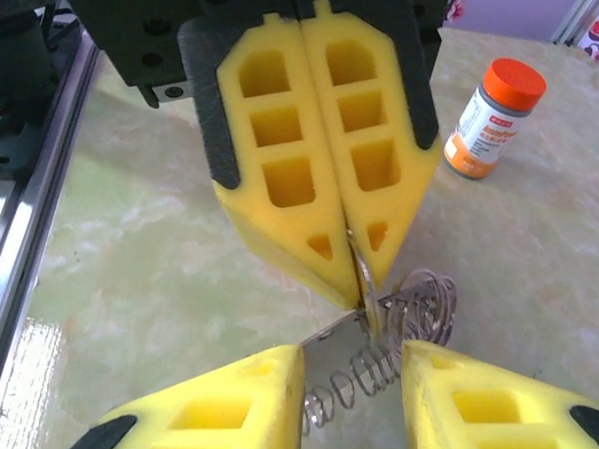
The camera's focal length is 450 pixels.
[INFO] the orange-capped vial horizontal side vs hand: right
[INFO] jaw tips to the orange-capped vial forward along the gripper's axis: 30.1 cm
